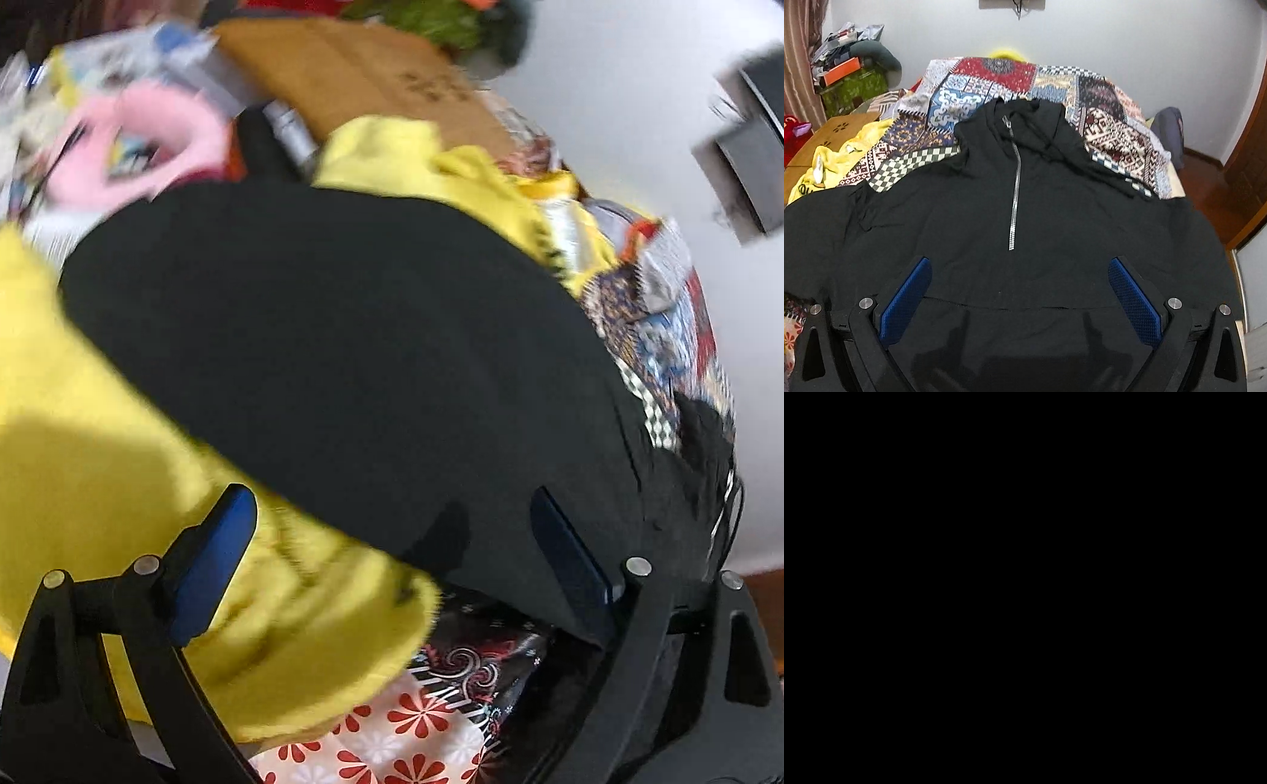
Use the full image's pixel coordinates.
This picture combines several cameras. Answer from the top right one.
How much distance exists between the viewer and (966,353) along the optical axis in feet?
0.451

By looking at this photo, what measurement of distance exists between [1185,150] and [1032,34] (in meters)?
1.487

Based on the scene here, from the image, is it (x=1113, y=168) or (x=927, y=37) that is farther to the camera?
(x=927, y=37)

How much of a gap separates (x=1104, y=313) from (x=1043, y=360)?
0.075 meters

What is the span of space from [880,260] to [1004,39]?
54.29 inches

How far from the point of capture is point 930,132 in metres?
0.491

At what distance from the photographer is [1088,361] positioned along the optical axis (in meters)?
0.138

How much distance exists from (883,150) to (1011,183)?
0.369 meters

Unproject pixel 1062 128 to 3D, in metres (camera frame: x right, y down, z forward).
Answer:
(0.066, -0.117, 0.347)

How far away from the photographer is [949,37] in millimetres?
1041

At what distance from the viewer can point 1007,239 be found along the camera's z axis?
0.743 feet

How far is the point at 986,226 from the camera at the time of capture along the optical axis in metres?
0.236

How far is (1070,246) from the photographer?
0.739 feet

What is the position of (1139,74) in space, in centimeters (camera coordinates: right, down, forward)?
(76.3, -81.1, 107.3)

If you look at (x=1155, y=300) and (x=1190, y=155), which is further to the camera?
(x=1190, y=155)

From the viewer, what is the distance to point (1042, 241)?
22.7 cm

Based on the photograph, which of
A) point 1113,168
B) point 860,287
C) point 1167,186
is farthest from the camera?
point 1167,186
